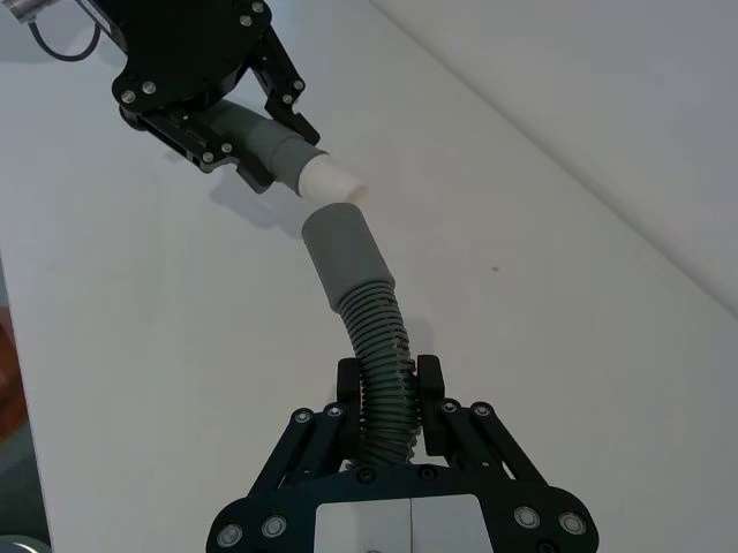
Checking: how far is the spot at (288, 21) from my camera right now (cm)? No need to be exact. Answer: 55 cm
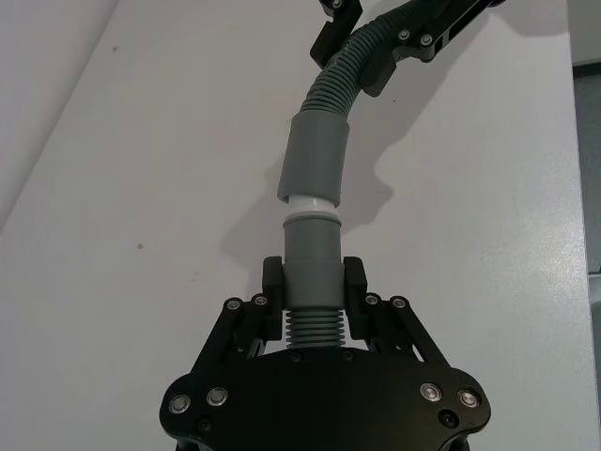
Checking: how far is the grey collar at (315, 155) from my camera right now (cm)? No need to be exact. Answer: 16 cm
